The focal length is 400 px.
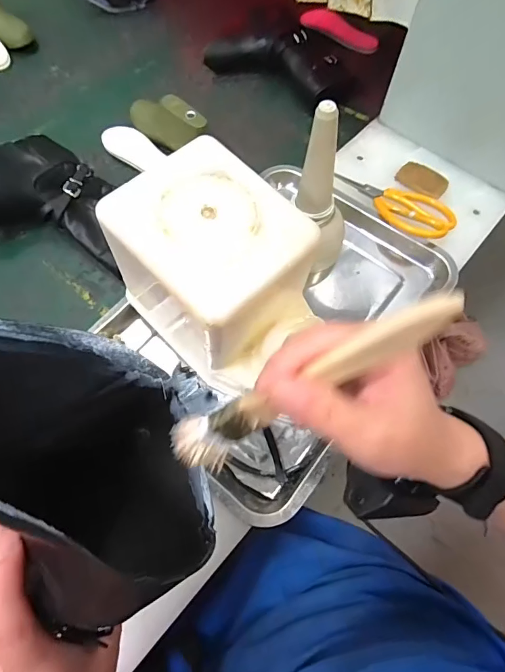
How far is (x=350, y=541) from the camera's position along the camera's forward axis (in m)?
0.423

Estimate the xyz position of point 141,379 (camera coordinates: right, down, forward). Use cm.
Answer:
(-5.8, 2.3, 20.5)

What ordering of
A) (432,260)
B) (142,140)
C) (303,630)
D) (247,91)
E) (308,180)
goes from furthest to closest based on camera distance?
1. (247,91)
2. (142,140)
3. (432,260)
4. (308,180)
5. (303,630)

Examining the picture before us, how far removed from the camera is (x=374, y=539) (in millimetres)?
434

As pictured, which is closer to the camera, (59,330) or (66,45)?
(59,330)

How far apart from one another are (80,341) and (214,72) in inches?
29.18

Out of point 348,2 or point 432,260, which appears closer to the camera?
point 432,260

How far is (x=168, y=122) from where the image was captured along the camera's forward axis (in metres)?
0.600

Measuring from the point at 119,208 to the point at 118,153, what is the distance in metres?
0.403

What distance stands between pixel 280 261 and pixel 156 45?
721 mm

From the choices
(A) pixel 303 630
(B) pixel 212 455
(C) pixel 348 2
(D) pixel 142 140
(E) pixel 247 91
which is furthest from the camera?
(E) pixel 247 91

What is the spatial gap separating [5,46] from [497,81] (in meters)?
0.852

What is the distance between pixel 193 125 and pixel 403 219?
333mm

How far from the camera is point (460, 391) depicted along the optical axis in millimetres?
1323

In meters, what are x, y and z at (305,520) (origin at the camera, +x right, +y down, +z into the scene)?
(0.059, 0.205, 0.441)

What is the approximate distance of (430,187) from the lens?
1.826 feet

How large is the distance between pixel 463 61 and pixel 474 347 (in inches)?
33.70

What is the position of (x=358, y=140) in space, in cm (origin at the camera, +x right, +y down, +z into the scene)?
(16.1, -29.8, 60.4)

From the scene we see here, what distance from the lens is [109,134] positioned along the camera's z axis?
65.8cm

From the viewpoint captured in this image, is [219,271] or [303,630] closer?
[219,271]

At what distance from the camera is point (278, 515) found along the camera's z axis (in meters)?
0.370

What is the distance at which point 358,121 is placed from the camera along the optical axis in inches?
27.11

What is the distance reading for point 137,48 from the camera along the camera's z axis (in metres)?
0.768
